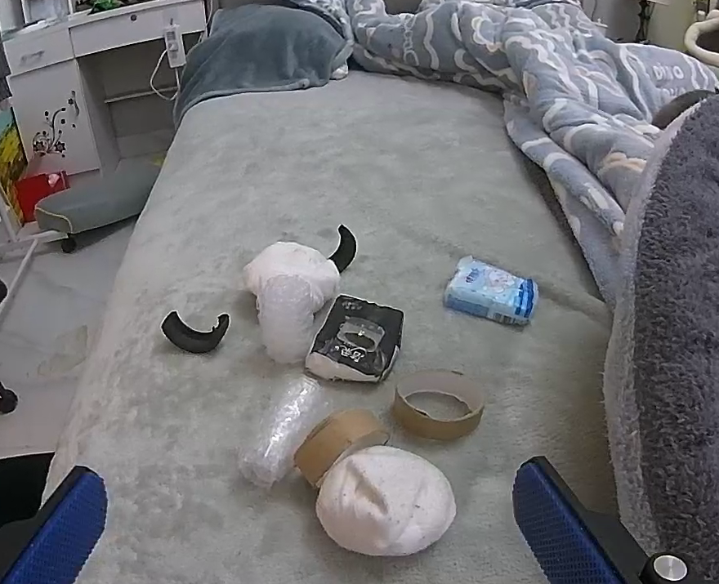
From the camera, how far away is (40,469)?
452mm

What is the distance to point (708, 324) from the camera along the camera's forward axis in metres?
0.20

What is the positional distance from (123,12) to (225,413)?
164.2cm

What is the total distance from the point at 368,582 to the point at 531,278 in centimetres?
30.4

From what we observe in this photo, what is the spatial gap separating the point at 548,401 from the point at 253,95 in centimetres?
92.2

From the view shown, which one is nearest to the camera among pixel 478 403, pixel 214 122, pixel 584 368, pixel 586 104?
pixel 478 403

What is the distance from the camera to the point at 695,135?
254mm

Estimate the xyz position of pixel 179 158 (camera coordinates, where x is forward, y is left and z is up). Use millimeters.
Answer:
(737, 279, 213)

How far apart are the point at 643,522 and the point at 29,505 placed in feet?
2.08

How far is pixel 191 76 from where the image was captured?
1090 millimetres

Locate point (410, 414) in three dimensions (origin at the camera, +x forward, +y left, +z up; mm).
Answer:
(300, -32, -74)

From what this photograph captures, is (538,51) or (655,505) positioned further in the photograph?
(538,51)

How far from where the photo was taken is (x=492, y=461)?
11.33 inches

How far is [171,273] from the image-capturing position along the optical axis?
466 millimetres

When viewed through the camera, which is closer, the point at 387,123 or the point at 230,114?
the point at 387,123

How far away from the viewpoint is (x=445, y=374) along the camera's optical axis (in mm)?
343

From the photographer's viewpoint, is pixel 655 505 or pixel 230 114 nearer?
pixel 655 505

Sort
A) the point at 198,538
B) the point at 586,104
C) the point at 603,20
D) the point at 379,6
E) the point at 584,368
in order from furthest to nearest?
the point at 603,20
the point at 379,6
the point at 586,104
the point at 584,368
the point at 198,538

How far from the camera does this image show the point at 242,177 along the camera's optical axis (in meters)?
0.64

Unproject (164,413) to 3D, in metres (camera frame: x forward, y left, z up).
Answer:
(0.317, 0.132, -0.083)

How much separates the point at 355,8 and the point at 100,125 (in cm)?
108.4

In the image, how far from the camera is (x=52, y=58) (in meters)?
1.37

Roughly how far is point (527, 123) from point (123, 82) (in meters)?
1.65
